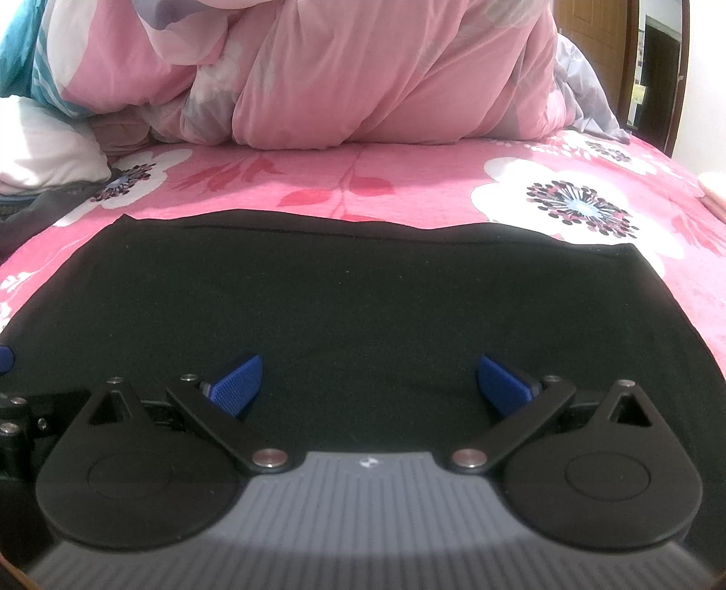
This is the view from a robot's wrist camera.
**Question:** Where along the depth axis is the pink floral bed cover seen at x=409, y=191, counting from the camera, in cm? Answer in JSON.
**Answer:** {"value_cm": 31.8}

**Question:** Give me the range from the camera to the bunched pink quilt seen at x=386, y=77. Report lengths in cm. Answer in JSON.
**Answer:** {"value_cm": 30.3}

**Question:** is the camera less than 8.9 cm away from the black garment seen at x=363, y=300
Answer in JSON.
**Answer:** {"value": false}

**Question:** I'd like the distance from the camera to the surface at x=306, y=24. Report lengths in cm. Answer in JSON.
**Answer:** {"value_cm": 23.8}

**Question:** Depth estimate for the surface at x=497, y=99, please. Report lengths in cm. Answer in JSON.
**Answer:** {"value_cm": 39.4}

